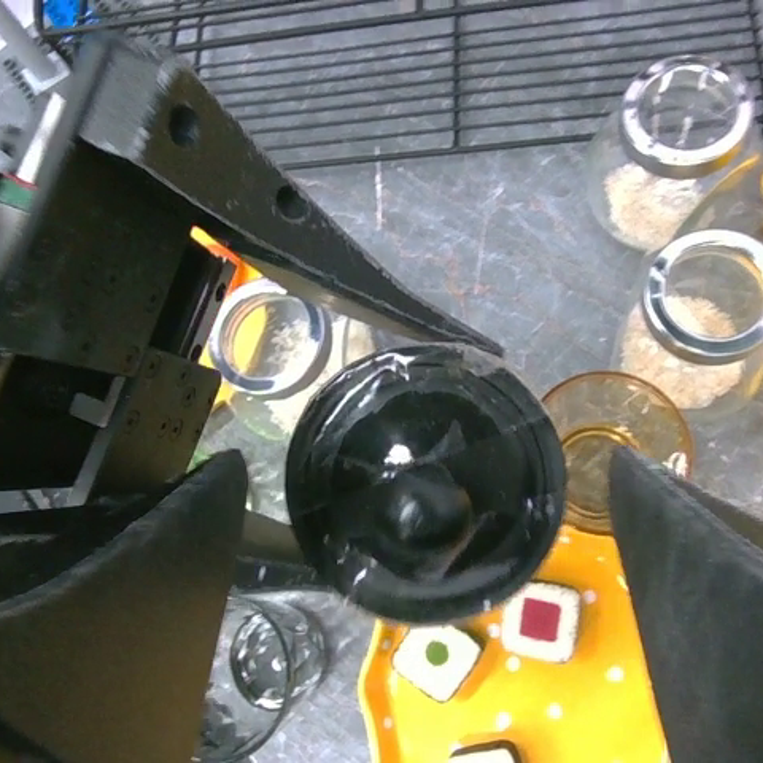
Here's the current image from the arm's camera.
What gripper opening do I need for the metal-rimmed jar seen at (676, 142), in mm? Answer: 73 mm.
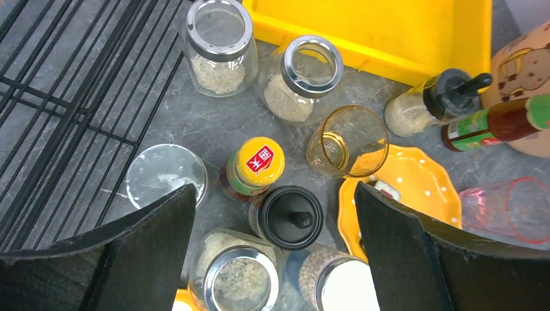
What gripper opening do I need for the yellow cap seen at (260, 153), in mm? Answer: 32 mm.
